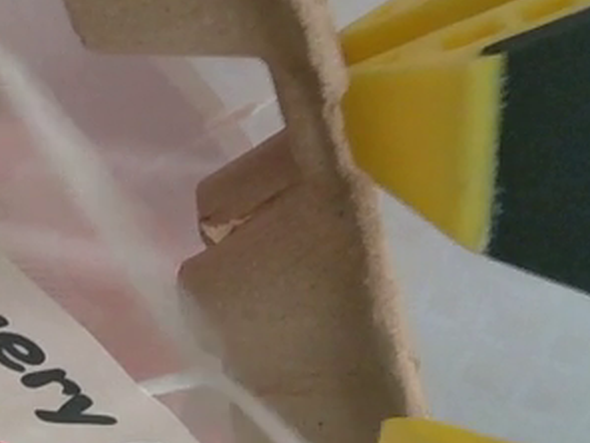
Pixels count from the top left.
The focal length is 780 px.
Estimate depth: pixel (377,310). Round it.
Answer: Roughly 14 cm from the viewpoint.
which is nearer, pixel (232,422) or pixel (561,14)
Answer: Pixel (561,14) is closest.
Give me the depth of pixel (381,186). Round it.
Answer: 15 cm or so.
